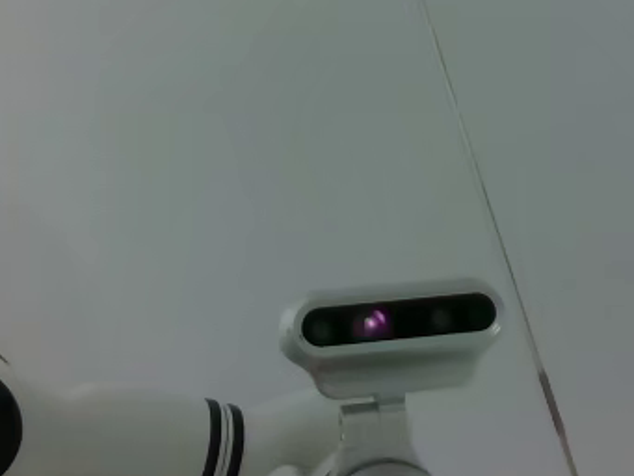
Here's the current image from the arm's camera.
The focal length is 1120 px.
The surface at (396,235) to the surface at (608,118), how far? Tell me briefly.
Close to 18.0 cm.

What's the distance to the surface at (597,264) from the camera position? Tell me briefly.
It's 82.9 cm away.

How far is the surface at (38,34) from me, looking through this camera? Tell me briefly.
Roughly 86.9 cm from the viewpoint.

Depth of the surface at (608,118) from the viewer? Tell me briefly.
It's about 82.9 cm away.

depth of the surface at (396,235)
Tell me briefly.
Maybe 84.2 cm.

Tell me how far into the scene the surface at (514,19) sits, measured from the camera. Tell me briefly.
It's about 83.5 cm away.

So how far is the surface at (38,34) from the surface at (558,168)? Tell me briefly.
Around 40.9 cm.

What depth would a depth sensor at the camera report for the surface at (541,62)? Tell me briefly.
Around 83.3 cm.

